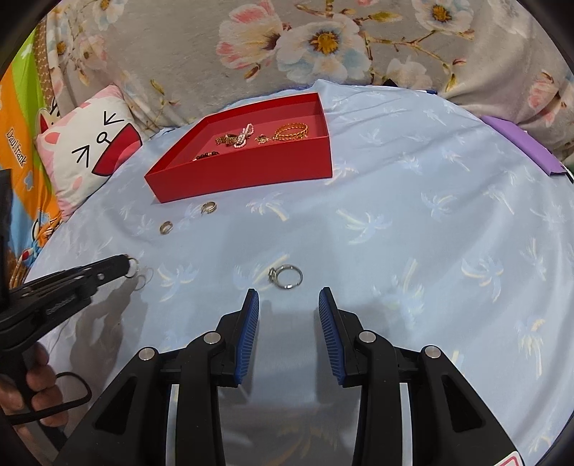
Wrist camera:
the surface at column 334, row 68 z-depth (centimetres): 41.8
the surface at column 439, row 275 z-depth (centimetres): 13.2
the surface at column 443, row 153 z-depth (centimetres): 23.7
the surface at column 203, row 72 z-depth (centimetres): 43.6
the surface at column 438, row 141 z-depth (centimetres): 26.0
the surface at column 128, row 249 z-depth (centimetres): 22.4
